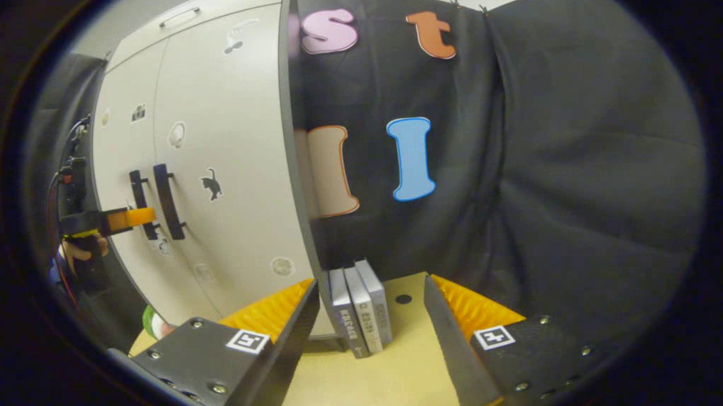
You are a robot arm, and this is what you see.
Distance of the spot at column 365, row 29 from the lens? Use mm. 560 millimeters.
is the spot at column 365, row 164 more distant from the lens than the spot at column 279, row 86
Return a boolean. True
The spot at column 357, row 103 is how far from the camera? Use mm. 628 millimeters.
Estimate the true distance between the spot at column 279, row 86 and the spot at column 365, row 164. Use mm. 431 millimeters.
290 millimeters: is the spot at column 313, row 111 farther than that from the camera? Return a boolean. True
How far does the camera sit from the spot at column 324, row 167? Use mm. 662 millimeters.
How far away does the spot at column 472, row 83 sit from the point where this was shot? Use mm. 652 millimeters.
